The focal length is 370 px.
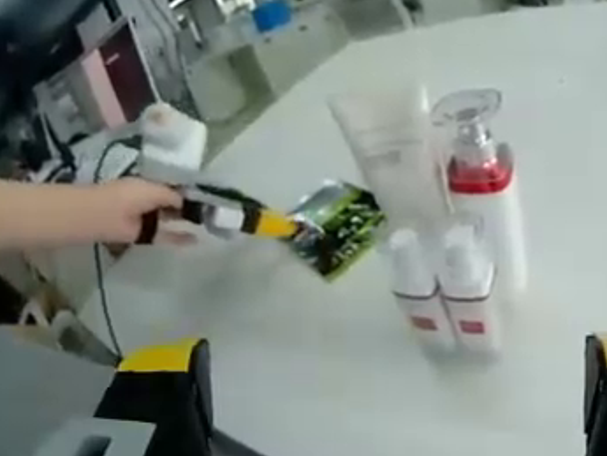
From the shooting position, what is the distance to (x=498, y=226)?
20.0 centimetres

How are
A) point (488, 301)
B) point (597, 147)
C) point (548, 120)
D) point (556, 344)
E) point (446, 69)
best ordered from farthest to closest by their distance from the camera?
point (446, 69) → point (548, 120) → point (597, 147) → point (556, 344) → point (488, 301)

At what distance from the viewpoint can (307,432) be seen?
259mm

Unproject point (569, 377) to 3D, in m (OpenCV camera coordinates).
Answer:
(0.166, 0.108, 0.187)

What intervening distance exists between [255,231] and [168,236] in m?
0.11

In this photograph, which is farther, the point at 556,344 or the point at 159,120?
the point at 159,120

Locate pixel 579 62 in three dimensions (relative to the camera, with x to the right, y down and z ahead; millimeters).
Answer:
(472, -286, 471)

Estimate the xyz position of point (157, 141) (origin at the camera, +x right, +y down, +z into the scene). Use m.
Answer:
(-0.148, -0.078, 0.343)

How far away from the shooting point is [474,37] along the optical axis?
772mm

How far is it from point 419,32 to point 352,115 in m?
1.01

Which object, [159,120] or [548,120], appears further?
[548,120]

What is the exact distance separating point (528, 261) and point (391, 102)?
187mm

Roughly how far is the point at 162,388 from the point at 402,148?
0.18 metres

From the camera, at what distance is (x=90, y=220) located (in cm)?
32.5

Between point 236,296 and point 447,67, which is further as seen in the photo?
point 447,67

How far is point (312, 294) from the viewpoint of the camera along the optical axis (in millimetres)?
368

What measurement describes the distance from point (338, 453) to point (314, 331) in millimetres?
119

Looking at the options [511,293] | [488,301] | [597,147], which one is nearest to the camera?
[488,301]

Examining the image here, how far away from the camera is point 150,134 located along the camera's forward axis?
33.9 centimetres

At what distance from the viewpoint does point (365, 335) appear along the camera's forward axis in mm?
303

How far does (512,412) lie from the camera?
19.4 cm

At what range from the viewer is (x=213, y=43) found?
3.32m

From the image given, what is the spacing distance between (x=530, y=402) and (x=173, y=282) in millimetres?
455
